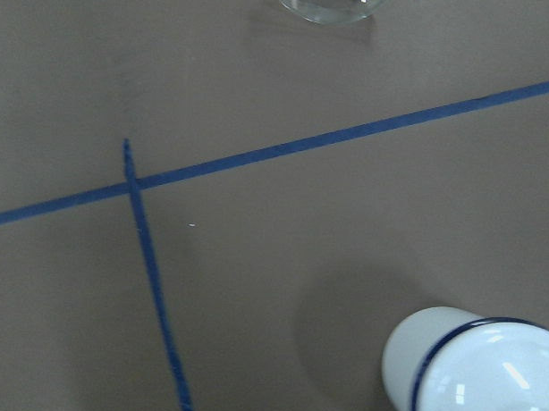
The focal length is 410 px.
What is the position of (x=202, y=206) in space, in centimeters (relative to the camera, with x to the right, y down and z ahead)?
(-6.0, 0.1, 34.6)

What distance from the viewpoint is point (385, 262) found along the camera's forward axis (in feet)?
1.105

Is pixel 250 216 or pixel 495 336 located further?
pixel 250 216

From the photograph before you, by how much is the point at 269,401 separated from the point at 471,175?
24.6 centimetres

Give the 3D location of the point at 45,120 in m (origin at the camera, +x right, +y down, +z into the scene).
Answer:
(-0.196, -0.073, 0.356)

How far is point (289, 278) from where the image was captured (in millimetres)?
338

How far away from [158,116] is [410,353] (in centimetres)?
27.0

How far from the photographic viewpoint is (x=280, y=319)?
33.6 cm

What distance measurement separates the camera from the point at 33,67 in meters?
0.361

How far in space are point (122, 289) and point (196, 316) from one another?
6.5 cm

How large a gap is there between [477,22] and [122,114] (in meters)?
0.312

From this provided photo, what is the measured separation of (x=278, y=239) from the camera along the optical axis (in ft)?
1.121

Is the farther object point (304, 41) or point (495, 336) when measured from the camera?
point (304, 41)

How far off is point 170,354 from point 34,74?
26.5 centimetres

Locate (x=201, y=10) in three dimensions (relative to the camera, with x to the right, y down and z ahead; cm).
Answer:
(-6.3, -16.9, 36.0)

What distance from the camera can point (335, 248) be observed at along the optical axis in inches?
13.36

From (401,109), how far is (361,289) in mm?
153

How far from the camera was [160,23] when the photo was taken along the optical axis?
0.360 meters

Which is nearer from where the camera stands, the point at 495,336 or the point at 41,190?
the point at 495,336

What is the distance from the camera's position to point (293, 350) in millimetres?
333

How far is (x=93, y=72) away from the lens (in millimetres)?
359
